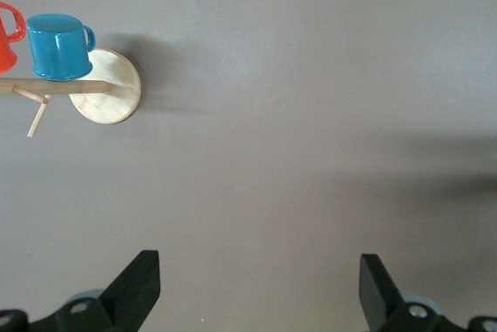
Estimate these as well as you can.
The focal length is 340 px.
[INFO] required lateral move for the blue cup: left
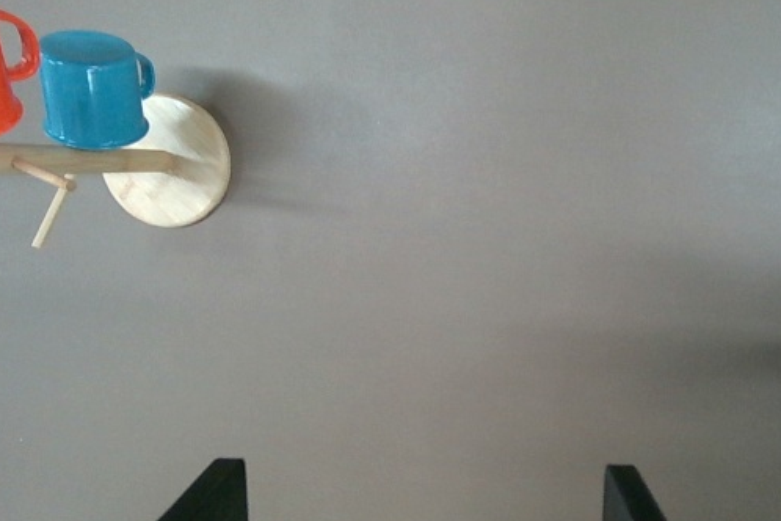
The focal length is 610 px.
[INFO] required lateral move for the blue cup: left
